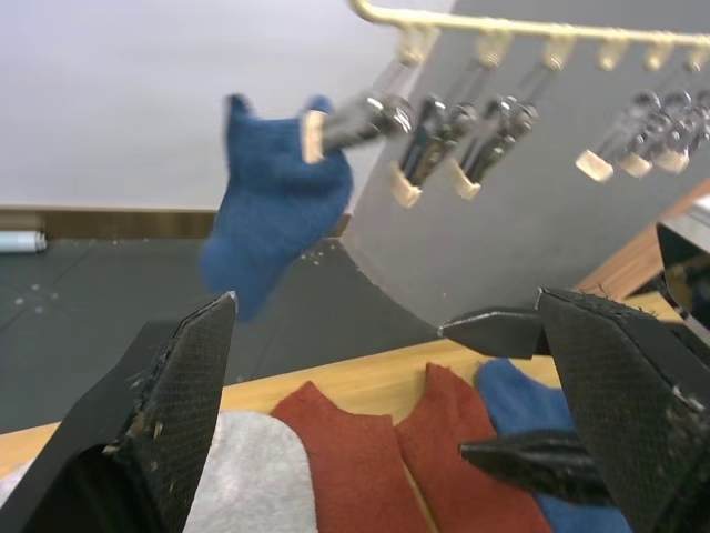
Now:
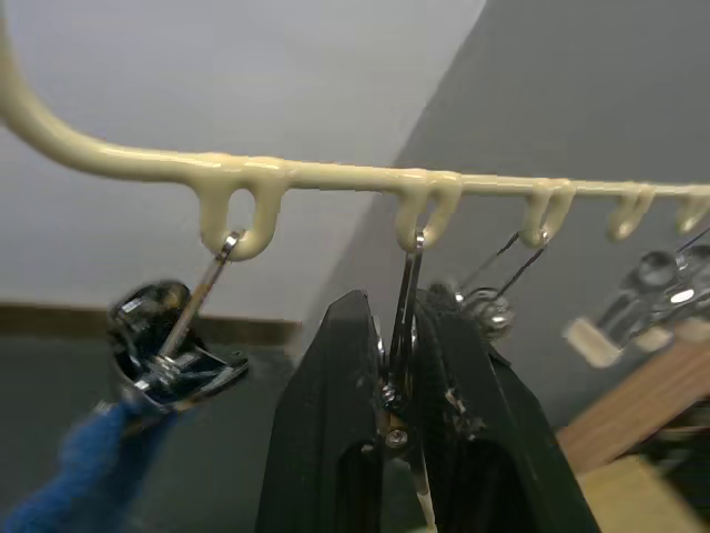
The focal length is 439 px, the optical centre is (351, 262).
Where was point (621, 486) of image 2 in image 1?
hidden
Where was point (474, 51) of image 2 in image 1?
out of view
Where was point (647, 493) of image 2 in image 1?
hidden
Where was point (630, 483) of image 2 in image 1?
hidden
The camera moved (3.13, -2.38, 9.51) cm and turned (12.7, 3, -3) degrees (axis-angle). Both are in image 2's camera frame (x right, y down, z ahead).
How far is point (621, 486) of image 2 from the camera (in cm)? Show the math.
Same point in image 1: hidden, so can't triangulate
Estimated depth ≈ 40.0 cm
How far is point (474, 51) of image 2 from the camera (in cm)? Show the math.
Same point in image 1: out of view, so can't triangulate
Estimated depth ≈ 82.8 cm
